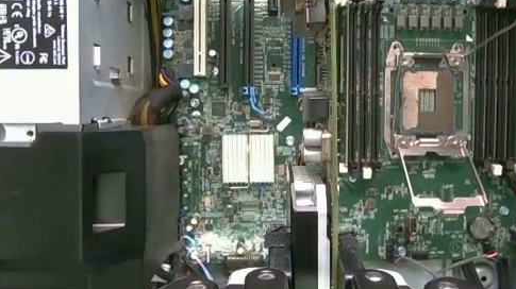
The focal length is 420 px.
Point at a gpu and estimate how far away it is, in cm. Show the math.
Location: (308, 265)
Edge pixels: (292, 261), (329, 261)
Size in pixels = 329 − 292 = 37 px
True size ≈ 1.2 cm
Distance from the camera = focal length × true size ÷ size in pixels = 420 × 1.2 ÷ 37 = 13.6 cm
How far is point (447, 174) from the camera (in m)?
0.38
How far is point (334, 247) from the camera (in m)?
0.13
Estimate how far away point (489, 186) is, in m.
0.38
